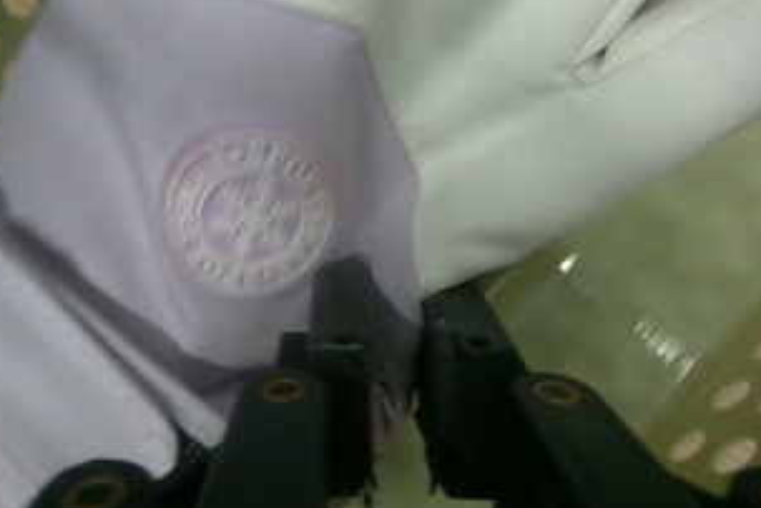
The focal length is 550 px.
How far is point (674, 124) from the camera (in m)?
0.083
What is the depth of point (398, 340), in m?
0.094
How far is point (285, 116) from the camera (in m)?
0.082
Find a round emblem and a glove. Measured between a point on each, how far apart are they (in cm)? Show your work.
Round emblem: at (249, 204), depth ≈ 8.2 cm
Glove: at (249, 129), depth ≈ 8.1 cm
Offset in the image plane ≈ 1.1 cm
Depth offset = 8.2 - 8.1 = 0.1 cm
Distance = √(offset in the image plane² + depth offset²) = √(1.1² + 0.1²) = 1.1 cm
